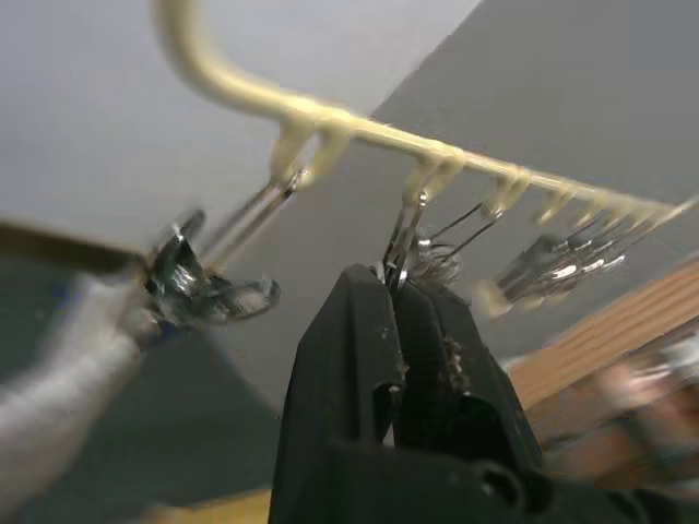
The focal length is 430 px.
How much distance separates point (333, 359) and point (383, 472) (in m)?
0.022

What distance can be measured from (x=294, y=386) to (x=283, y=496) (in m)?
0.016

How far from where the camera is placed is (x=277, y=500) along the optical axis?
6.1 cm

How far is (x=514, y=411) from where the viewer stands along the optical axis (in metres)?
0.065

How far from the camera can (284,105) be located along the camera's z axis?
0.305ft

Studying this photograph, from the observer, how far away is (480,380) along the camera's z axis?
6.7 cm

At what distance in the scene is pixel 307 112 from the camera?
0.094 m

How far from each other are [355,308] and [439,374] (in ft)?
0.059

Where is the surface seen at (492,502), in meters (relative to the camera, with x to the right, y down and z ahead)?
(0.016, 0.027, 0.048)

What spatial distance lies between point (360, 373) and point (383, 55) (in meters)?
0.861

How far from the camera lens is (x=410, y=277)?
9.4cm

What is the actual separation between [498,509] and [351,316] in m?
0.036

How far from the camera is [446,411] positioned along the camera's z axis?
0.214 feet

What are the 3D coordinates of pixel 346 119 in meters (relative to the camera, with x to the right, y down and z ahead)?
(0.000, -0.038, 0.115)

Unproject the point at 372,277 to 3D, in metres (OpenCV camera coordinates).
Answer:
(0.005, 0.003, 0.086)

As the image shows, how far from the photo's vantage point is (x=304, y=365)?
0.071m

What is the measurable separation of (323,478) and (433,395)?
0.024 meters

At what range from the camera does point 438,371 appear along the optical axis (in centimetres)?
6.8
